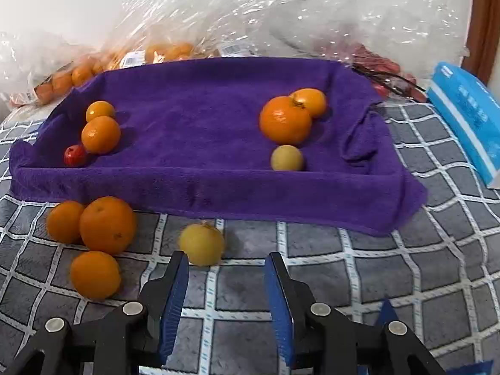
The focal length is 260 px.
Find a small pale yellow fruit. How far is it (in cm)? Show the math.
Pixel: (286, 157)
Endpoints: (271, 157), (303, 157)
Span in the image = 303 − 271 = 32 px
Physical span ≈ 2.4 cm
Depth = focal length × physical span ÷ span in the image = 260 × 2.4 ÷ 32 = 19.5 cm
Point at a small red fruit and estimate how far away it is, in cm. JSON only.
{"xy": [75, 153], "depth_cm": 22.5}
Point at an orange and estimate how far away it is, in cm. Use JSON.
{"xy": [108, 221], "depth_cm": 15.8}
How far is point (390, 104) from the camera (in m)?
0.258
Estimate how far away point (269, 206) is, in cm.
17.2
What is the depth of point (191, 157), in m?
0.227
